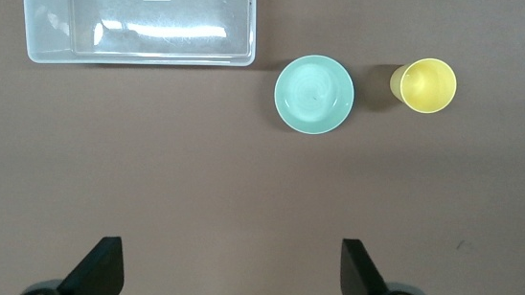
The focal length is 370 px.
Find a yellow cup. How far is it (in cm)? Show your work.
Pixel: (422, 83)
Endpoints: (423, 59), (423, 112)
Span in the image = 112 - 59 = 53 px
Actual span ≈ 7.6 cm
Distance = focal length · actual span / span in the image = 370 · 7.6 / 53 = 53.1 cm
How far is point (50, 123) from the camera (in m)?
0.636
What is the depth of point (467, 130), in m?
0.603
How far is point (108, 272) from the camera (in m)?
0.137
